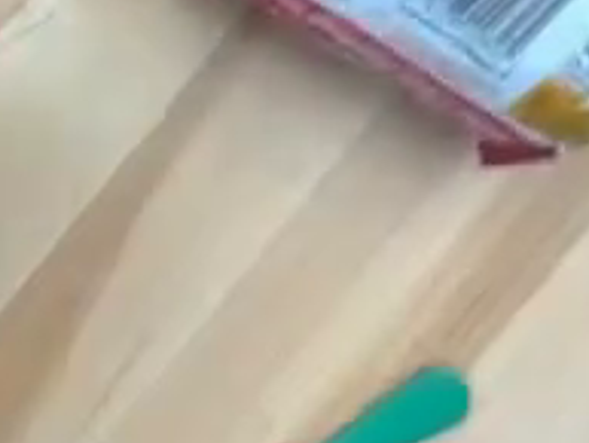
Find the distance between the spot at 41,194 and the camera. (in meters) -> 0.238 m
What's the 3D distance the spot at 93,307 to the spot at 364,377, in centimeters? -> 8.6 cm
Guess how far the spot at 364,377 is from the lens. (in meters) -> 0.294 m
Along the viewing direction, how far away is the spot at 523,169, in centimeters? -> 30.3 cm
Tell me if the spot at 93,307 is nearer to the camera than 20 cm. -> No
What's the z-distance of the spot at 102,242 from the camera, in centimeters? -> 24.8 cm
